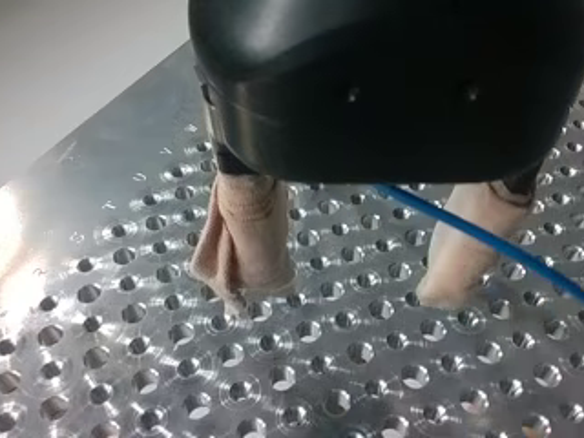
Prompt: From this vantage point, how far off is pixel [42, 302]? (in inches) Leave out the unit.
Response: 8.3

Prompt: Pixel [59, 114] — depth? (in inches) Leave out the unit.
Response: 11.6

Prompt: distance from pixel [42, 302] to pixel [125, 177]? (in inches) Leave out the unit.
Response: 2.7

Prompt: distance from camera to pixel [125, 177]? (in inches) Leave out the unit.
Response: 10.1

